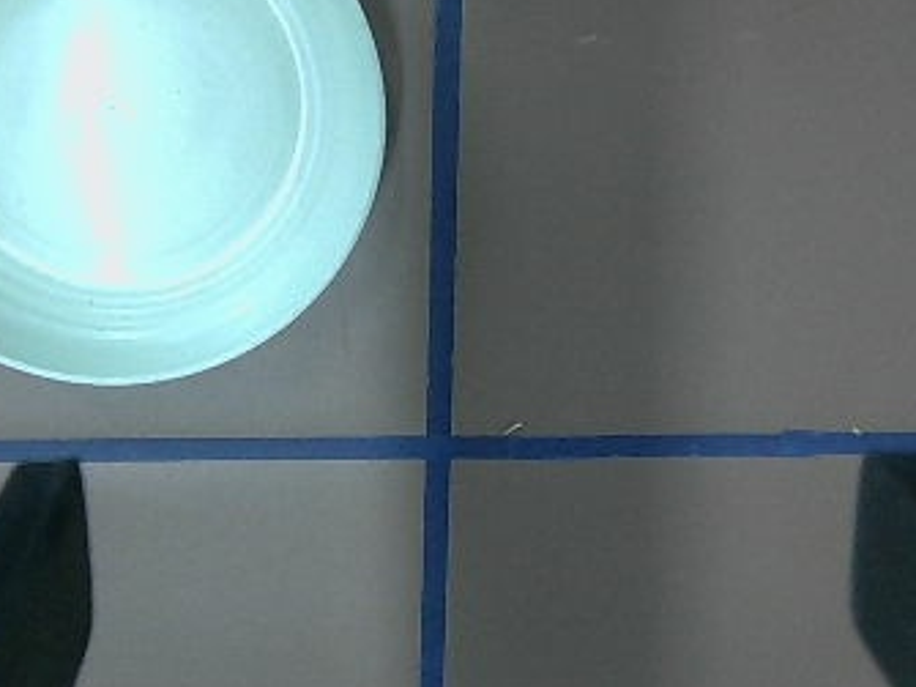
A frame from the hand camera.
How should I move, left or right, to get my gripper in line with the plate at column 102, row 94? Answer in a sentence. With respect to the fingers, the plate at column 102, row 94 is located on the left.
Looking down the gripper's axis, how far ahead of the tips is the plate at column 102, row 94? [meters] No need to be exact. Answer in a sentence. Ignoring sideways offset, the plate at column 102, row 94 is ahead of the fingertips along the gripper's pointing direction by 0.31 m.
